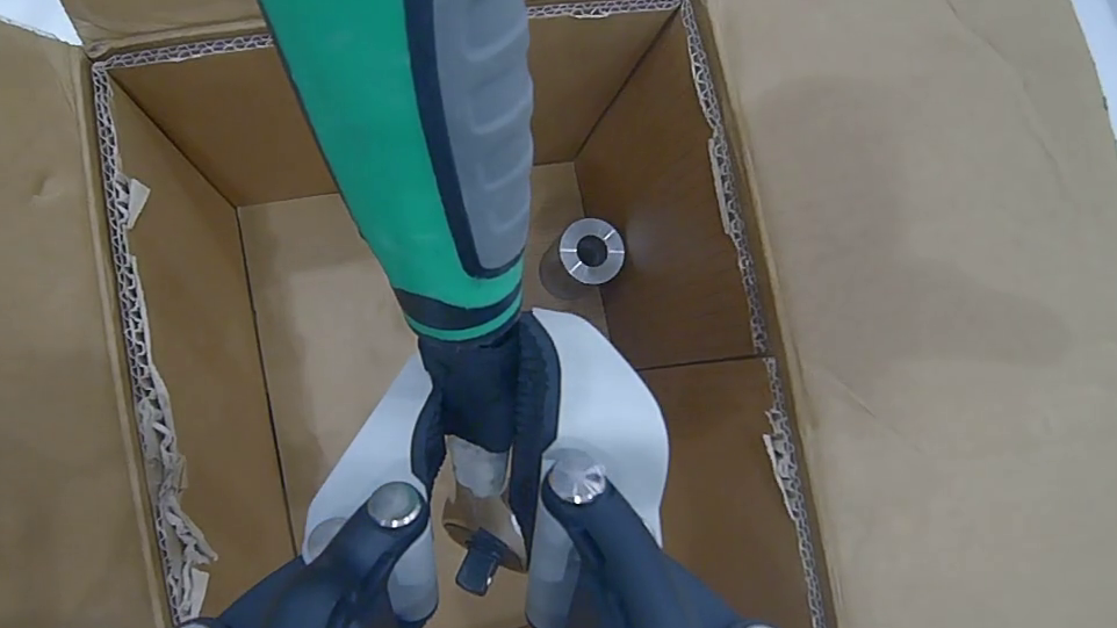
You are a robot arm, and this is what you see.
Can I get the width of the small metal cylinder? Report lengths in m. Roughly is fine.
That'd be about 0.04 meters.
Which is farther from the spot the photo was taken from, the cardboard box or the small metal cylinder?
The farther one is the small metal cylinder.
